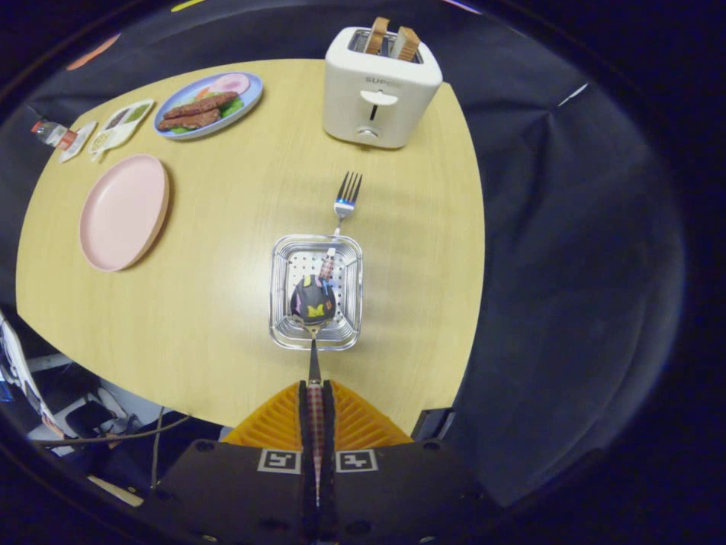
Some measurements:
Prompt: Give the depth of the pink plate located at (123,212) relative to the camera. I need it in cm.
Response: Roughly 23.3 centimeters.

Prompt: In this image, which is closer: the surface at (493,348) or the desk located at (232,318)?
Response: The desk located at (232,318), by the look of it.

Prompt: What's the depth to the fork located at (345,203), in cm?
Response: 30.0 centimeters from the camera.

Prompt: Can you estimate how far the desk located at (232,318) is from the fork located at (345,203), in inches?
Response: Estimated: 8.8 inches.

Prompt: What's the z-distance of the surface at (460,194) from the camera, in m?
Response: 0.341 meters, roughly.

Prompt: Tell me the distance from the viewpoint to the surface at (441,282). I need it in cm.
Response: Approximately 32.6 centimeters.

